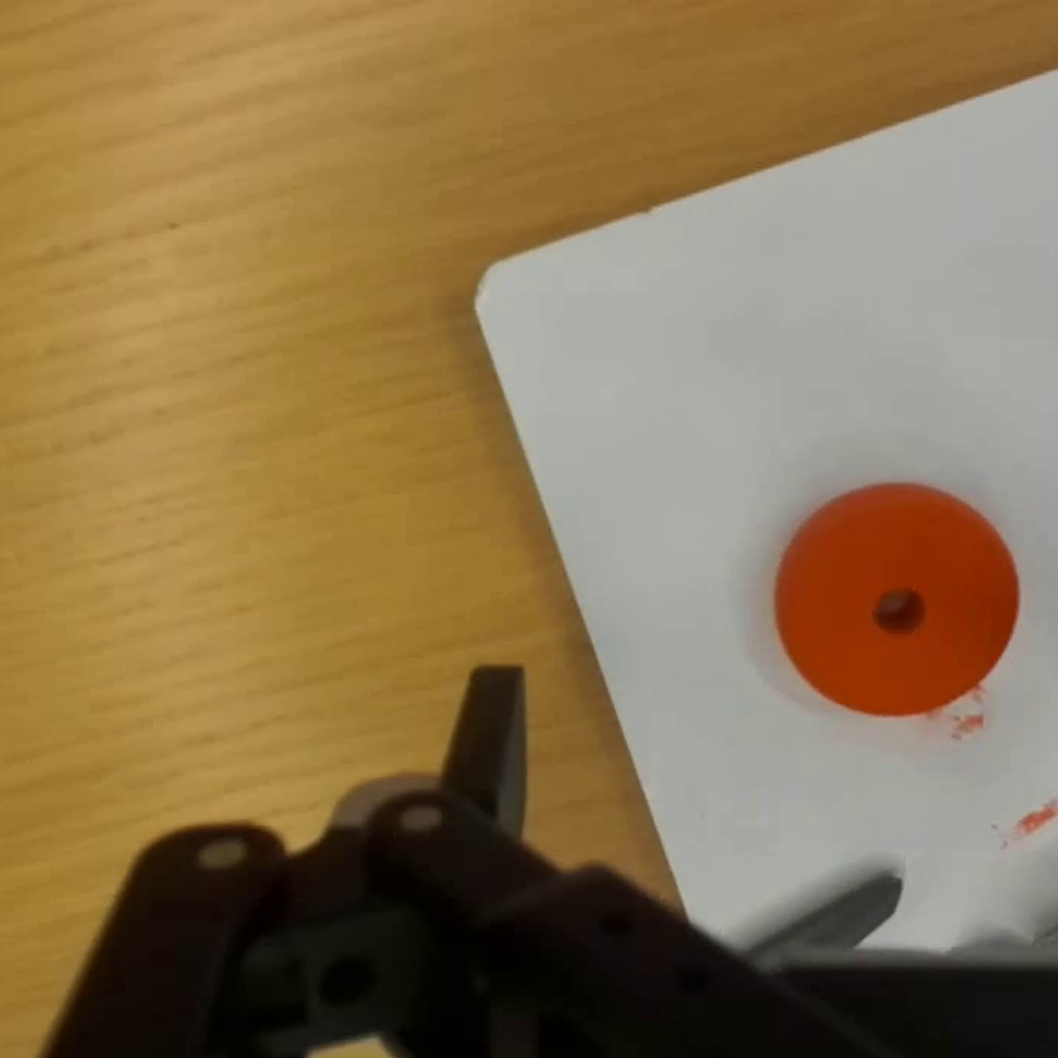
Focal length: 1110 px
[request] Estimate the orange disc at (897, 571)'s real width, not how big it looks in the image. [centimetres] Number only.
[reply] 3.8
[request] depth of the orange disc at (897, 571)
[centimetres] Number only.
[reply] 17.7
